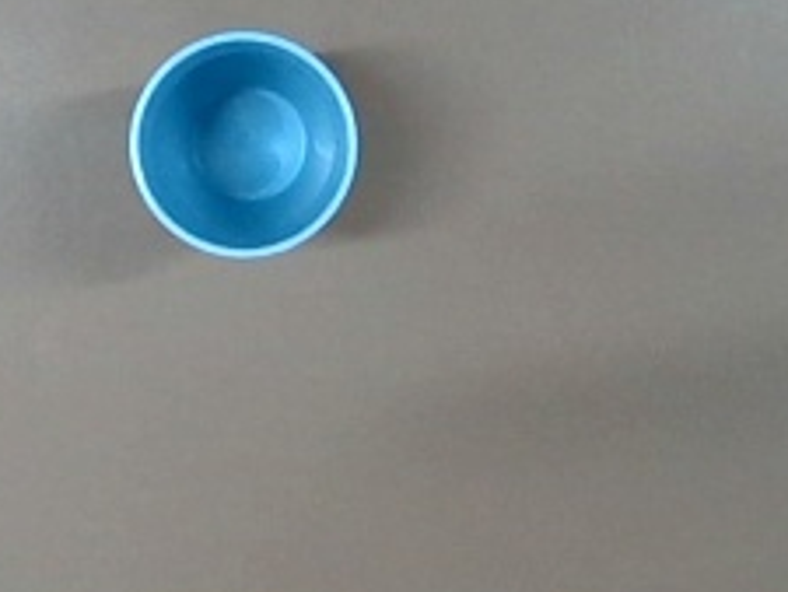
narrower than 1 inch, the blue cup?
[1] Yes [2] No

[2]

